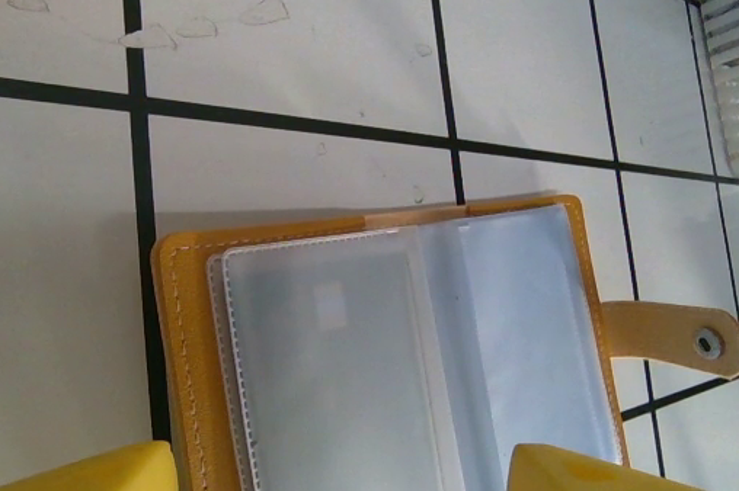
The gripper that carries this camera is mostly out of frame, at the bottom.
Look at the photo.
lateral correction for the card holder at [394, 390] ... right 1.4 centimeters
the card holder at [394, 390] forward distance from tips along the tool axis ... 4.6 centimeters
